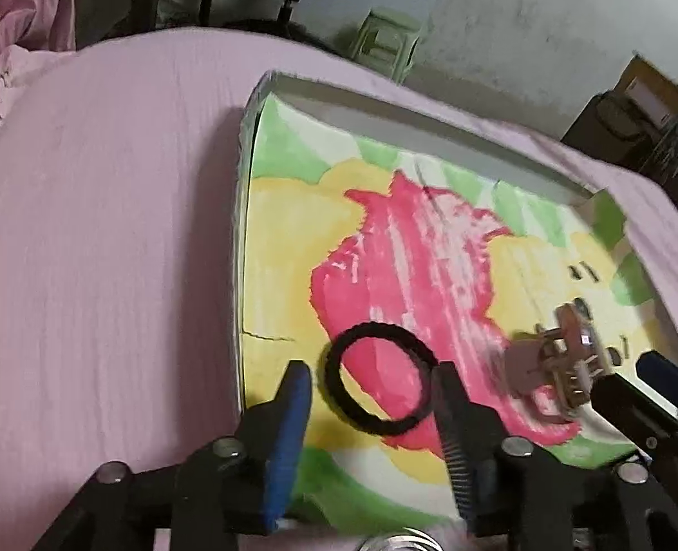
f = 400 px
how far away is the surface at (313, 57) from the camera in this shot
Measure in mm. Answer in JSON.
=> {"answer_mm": 352}
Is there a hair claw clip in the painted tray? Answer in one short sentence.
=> Yes, there is a claw clip in the tray.
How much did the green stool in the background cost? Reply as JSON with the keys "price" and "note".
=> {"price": null, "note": "The photo can't show what the stool cost."}
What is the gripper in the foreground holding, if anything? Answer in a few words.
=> Nothing that can be seen
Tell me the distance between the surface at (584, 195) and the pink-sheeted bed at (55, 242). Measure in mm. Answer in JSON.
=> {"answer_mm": 434}
